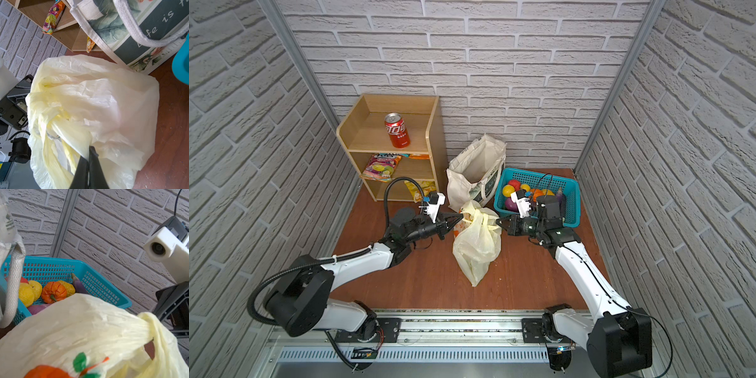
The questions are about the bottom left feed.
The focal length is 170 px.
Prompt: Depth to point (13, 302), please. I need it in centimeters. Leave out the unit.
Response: 21.4

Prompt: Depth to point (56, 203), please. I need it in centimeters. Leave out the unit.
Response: 71.0

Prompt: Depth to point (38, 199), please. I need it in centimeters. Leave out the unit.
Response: 62.9

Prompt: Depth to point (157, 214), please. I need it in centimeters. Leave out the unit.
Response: 62.0

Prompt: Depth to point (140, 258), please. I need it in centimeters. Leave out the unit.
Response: 67.3

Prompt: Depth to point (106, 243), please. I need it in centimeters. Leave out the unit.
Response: 72.6

